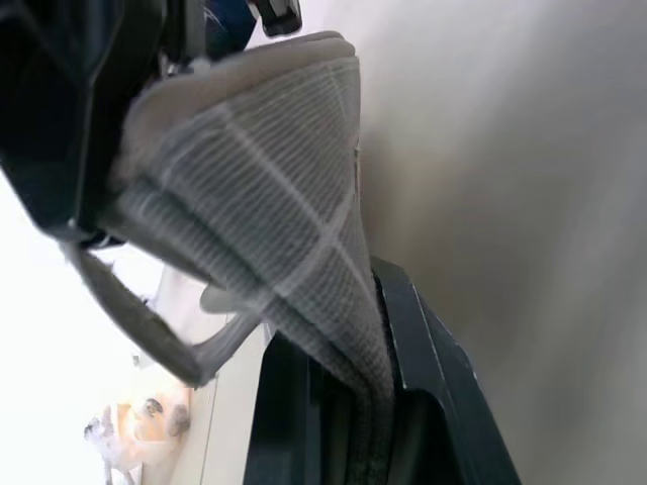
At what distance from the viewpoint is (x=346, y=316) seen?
0.058m

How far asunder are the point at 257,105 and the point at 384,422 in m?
0.051

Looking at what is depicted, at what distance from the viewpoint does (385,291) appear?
0.069 m

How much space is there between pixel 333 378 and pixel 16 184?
0.181 feet

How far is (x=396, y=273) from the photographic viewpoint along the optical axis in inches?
2.91

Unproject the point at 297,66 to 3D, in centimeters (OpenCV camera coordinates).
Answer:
(-0.4, -2.8, 6.2)

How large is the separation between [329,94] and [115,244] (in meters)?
0.043

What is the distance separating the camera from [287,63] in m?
0.061

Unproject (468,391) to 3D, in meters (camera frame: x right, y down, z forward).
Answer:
(0.021, 0.021, 0.057)

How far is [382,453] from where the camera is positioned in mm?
61

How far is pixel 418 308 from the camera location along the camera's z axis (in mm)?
67

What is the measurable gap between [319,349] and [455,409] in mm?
20

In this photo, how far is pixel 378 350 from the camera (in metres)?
0.059

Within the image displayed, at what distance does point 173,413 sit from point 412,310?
15.85 inches

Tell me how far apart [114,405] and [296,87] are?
451 mm

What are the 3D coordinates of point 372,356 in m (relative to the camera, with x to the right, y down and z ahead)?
(0.007, 0.016, 0.058)

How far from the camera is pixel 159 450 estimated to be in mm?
395

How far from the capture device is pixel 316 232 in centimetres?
5.8
